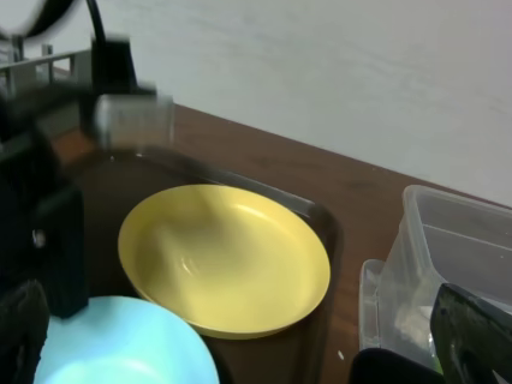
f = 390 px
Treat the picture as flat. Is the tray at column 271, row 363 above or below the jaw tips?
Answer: below
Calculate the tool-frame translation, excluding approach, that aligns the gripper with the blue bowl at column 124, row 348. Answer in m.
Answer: left 0.070 / down 0.130
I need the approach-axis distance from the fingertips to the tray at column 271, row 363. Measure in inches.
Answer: 4.8
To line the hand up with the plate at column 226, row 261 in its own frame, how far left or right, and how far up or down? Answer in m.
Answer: left 0.008 / down 0.145
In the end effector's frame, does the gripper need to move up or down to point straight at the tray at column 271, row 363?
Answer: down
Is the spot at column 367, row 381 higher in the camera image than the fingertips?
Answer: no
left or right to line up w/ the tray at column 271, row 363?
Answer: right
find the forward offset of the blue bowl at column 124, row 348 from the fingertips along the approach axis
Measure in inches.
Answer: 4.1
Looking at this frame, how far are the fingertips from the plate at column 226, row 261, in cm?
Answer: 26.0
